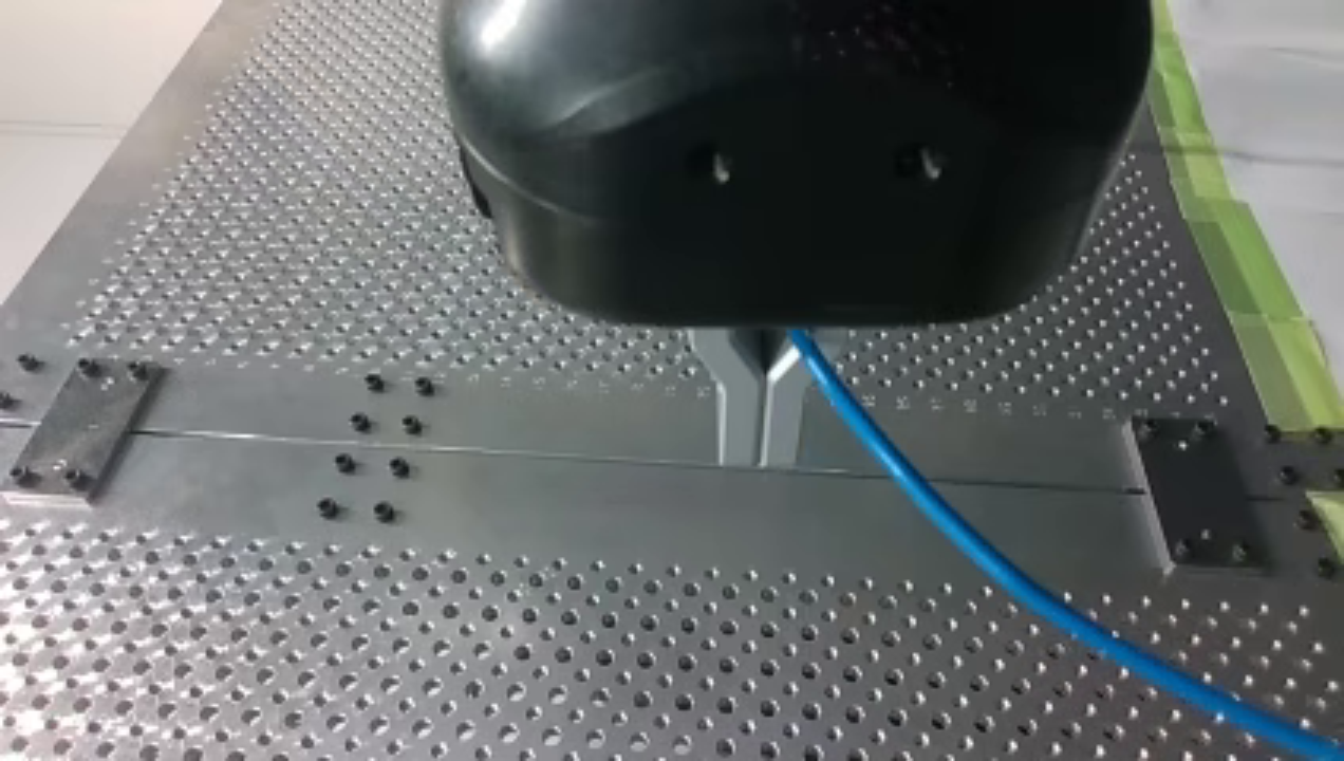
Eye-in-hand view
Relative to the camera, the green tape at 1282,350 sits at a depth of 60.6 cm.
